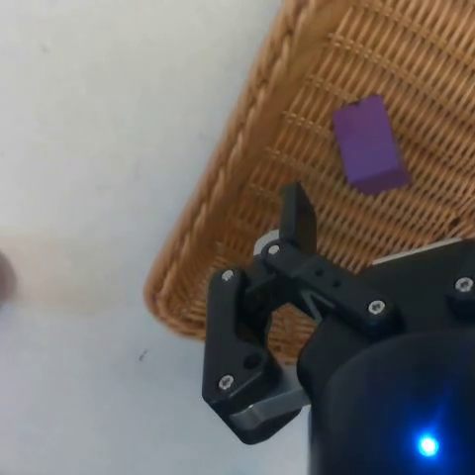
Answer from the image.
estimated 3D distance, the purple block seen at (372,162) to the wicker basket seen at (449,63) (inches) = 2.7
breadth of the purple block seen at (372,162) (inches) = 1.2
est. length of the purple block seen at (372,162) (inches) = 2.0
